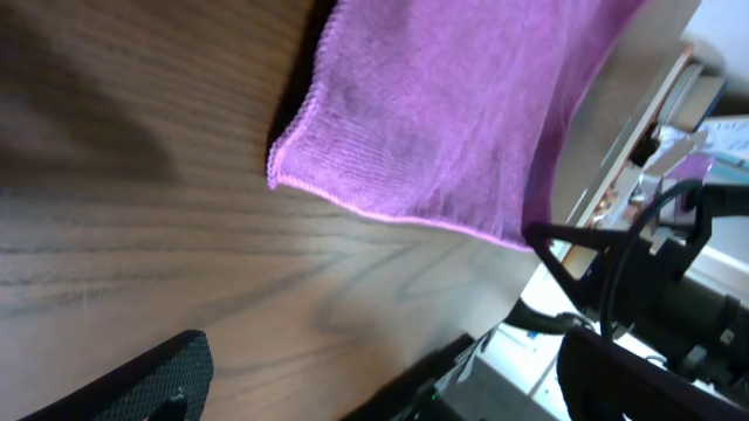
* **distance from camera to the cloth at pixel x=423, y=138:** 20 centimeters
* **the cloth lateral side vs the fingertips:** right
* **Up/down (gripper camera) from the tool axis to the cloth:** up
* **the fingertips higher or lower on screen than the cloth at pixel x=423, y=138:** lower
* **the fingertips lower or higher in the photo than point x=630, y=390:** higher
